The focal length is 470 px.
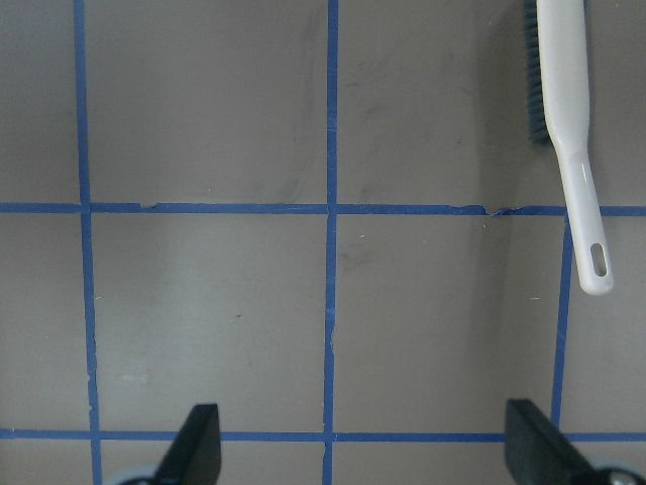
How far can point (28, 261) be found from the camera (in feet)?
1.546

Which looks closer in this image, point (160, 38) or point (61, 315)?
point (160, 38)

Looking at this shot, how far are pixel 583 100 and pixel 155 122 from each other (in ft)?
1.293

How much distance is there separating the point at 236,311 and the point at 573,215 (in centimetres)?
32.9

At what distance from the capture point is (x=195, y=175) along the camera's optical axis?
0.462 meters

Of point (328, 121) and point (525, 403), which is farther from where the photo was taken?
point (328, 121)

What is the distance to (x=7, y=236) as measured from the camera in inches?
18.43

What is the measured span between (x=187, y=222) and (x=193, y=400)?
0.187m

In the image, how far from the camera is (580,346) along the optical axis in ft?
1.588

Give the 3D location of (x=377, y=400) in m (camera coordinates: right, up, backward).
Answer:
(0.050, -0.169, -0.490)

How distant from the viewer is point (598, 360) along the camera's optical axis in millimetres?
486

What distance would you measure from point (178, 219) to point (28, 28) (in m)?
0.230

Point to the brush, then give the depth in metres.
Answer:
(564, 121), 0.405 metres

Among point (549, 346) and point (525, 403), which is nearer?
point (525, 403)

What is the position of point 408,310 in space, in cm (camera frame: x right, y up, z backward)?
(8.2, -7.3, -47.9)

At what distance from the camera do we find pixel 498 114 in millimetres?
457

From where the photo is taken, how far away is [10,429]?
0.492m

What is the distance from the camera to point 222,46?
17.65 inches
